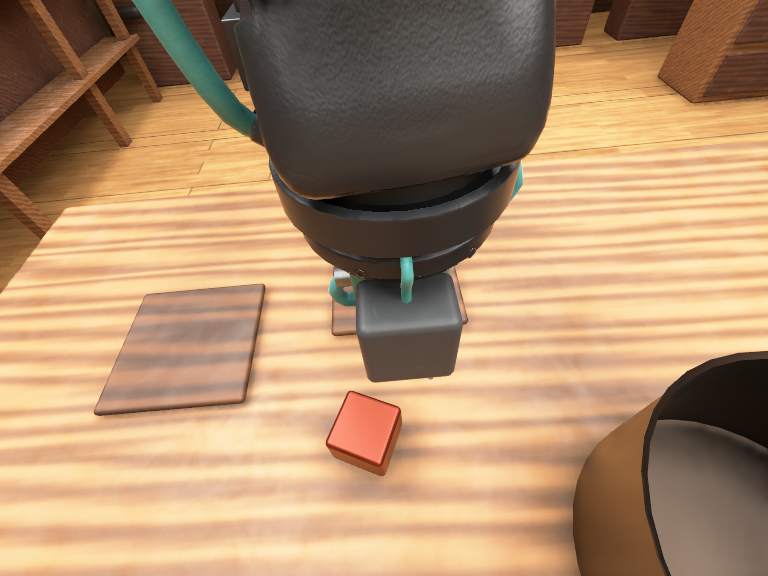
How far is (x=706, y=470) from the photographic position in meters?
0.348

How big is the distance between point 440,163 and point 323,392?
0.393 metres

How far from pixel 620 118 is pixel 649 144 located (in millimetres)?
327

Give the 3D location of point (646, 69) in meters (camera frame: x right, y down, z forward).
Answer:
(2.031, -1.690, 2.784)

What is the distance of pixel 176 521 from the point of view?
35.6 centimetres

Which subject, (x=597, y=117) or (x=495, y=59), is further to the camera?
(x=597, y=117)

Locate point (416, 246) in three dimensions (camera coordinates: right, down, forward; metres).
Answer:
(0.008, -0.010, 0.086)

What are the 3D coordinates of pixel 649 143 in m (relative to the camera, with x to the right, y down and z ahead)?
(1.603, -0.872, 2.173)

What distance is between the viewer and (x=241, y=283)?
0.545 meters

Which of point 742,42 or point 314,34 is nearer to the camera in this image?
point 314,34

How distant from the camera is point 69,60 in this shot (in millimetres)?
2150

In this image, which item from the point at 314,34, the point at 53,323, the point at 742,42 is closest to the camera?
the point at 314,34

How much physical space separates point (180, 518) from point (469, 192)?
1.413 ft

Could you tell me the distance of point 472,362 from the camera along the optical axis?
17.29 inches

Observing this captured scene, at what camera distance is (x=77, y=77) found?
7.292 feet

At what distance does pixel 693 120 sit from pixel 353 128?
315.6cm

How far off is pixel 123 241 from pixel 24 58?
2537 millimetres

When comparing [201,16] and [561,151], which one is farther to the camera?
[201,16]

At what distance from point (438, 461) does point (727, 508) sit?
0.859 ft

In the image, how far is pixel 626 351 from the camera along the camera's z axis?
434mm

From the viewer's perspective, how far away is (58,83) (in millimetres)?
2222

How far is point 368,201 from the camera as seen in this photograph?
0.084 m

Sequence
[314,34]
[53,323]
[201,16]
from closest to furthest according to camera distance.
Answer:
[314,34]
[53,323]
[201,16]
